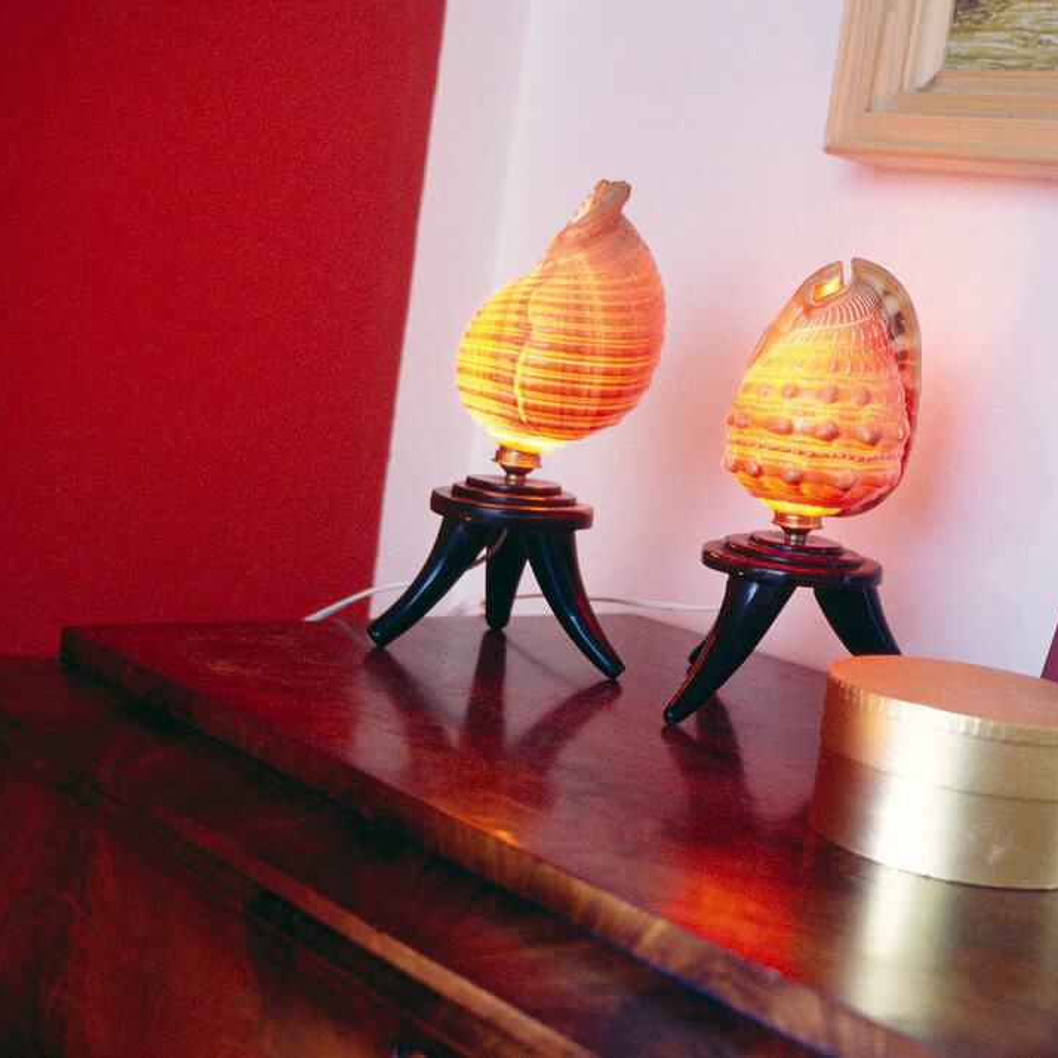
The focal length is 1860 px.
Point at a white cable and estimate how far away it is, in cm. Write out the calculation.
Position in the image: (353, 600)
Endpoints: (305, 618), (403, 581)
Size in pixels = √((403 - 305)² + (618 - 581)²) = 105 px
Physical size ≈ 7.9 cm
Distance = focal length × physical size / size in pixels = 1860 × 7.9 / 105 = 139.9 cm
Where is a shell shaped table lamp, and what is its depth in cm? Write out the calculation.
Position in the image: (540, 406)
Endpoints: (491, 621), (617, 181)
Size in pixels = √((617 - 491)² + (621 - 181)²) = 458 px
Physical size ≈ 29.0 cm
Distance = focal length × physical size / size in pixels = 1860 × 29.0 / 458 = 117.8 cm
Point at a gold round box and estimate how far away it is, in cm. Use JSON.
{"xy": [966, 769], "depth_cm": 90.3}
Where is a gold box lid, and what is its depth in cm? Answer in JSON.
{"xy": [971, 729], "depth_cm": 89.9}
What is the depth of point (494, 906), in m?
0.875
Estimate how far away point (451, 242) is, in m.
1.614
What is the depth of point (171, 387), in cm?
142.6
